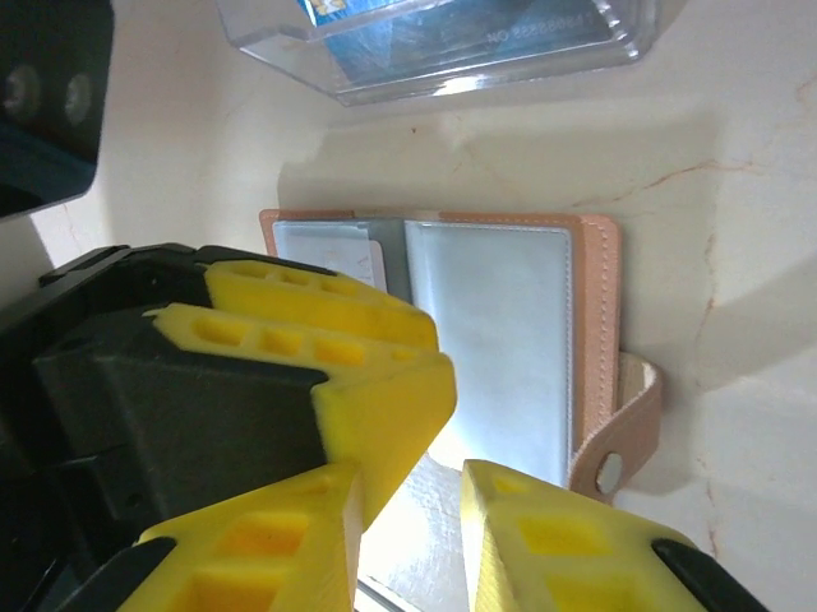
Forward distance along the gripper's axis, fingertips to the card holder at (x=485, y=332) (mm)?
Around 71 mm
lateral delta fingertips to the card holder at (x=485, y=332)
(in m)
Right 0.023 m
